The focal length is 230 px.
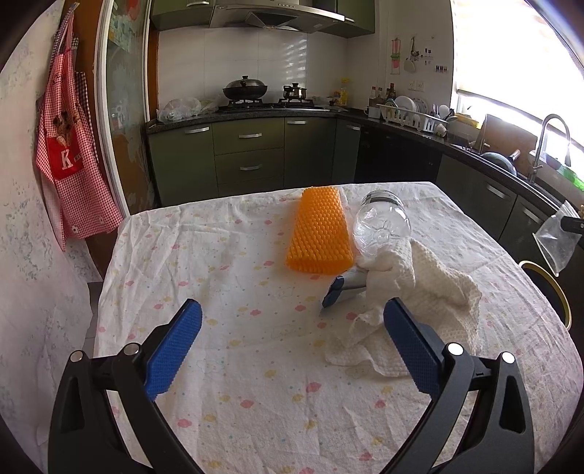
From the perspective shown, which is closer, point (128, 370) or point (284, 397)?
point (128, 370)

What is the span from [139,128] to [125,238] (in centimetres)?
103.3

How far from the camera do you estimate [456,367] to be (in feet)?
0.17

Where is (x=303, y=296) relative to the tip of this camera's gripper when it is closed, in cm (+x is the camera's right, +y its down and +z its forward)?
(1.3, 1.7, 7.3)

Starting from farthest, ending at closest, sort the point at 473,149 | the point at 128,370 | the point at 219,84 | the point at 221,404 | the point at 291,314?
1. the point at 219,84
2. the point at 473,149
3. the point at 291,314
4. the point at 221,404
5. the point at 128,370

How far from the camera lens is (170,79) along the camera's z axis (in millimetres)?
1156

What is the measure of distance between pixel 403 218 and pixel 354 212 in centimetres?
12.7

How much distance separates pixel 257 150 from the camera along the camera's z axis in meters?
1.30

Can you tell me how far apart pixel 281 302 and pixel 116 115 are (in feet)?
3.02

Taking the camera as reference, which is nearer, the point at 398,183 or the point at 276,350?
the point at 276,350

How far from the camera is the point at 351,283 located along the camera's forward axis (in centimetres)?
18.1

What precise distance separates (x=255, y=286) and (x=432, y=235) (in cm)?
26.4

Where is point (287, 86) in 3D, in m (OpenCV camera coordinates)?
(-0.013, -1.070, 1.316)

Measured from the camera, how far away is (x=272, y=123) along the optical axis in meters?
1.24

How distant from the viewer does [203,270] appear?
22.2 centimetres

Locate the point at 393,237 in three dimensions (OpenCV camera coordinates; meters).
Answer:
(0.096, -0.002, 0.194)

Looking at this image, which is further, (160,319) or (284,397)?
(160,319)

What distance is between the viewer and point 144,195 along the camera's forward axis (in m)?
0.96

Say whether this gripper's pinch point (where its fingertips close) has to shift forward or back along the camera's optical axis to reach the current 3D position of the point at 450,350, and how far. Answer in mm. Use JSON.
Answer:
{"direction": "back", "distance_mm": 72}

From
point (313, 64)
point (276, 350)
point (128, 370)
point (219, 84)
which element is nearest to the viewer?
point (128, 370)

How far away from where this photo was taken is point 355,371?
0.14 metres

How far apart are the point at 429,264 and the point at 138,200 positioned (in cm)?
108.2

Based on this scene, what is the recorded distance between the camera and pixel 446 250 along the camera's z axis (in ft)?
0.86

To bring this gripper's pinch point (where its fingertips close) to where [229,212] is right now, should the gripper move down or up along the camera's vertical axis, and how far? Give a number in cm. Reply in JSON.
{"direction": "up", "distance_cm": 7.3}

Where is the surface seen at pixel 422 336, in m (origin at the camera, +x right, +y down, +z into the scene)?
(0.051, 0.038, 0.071)

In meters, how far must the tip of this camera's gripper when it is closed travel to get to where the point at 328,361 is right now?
0.07

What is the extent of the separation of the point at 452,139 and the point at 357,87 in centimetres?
96.6
